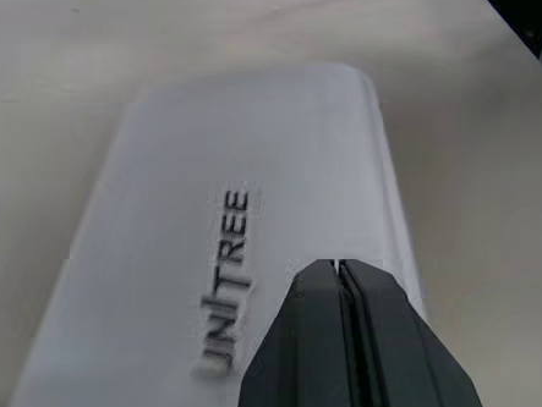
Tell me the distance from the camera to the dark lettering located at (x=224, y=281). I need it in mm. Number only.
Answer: 104
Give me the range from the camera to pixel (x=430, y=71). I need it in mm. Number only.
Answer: 216
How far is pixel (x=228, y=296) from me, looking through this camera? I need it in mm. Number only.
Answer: 101
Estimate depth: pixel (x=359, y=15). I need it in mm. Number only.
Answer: 258
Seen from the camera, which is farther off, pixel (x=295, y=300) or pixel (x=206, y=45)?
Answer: pixel (x=206, y=45)
